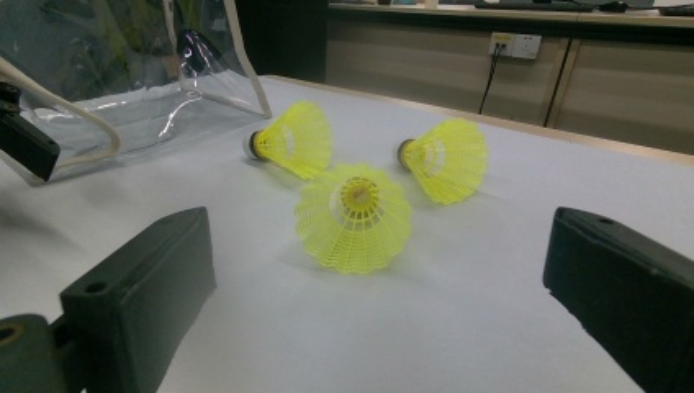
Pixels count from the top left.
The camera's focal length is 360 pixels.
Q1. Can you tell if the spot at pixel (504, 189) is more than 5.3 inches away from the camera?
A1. yes

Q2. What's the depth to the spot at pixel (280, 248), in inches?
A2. 8.9 inches

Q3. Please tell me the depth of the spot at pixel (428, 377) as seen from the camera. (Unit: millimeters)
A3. 151 millimeters

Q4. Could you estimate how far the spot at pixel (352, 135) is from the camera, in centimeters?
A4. 39.5 centimeters

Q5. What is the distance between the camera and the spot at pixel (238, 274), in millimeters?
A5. 206 millimeters

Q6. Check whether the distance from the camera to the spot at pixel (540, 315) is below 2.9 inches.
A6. no

